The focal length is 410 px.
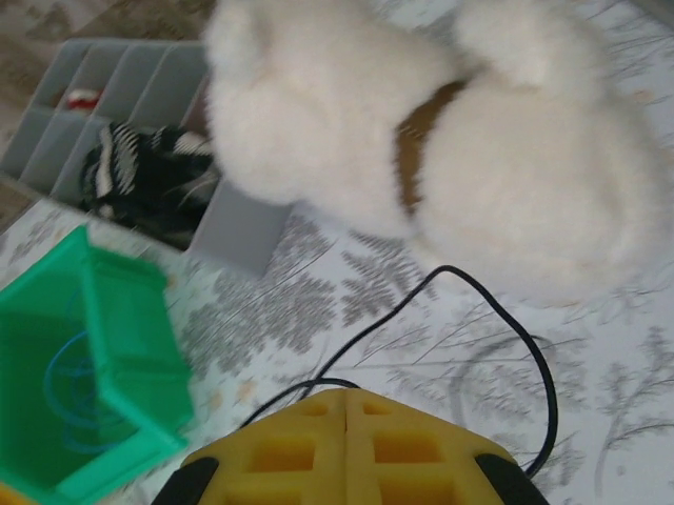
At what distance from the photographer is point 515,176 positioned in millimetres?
158

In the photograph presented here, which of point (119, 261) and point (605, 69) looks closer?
point (605, 69)

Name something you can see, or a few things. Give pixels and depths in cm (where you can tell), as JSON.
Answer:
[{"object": "green bin", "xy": [116, 315], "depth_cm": 29.5}, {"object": "plush dog", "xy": [420, 137], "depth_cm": 18.9}, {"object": "separate black cable", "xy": [456, 269]}, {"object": "blue cable", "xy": [63, 390]}, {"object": "grey divided tray", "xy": [137, 84]}]

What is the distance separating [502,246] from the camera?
0.17m

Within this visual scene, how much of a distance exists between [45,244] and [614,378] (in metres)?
0.56

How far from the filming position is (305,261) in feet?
1.02

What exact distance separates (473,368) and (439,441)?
185mm

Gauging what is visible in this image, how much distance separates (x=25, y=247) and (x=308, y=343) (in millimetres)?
418

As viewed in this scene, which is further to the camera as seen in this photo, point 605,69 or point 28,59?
point 28,59

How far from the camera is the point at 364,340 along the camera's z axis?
272 mm

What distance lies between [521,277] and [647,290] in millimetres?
86

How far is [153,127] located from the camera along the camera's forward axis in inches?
13.36

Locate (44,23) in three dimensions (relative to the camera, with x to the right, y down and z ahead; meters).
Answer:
(-0.295, -0.228, 0.406)

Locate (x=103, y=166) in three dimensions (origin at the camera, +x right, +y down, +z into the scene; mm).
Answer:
(-182, -66, 314)

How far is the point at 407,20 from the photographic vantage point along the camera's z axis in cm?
33.3

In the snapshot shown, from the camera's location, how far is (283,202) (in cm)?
24.2

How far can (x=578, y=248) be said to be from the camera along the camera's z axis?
0.526 ft

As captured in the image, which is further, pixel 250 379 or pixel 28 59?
pixel 28 59
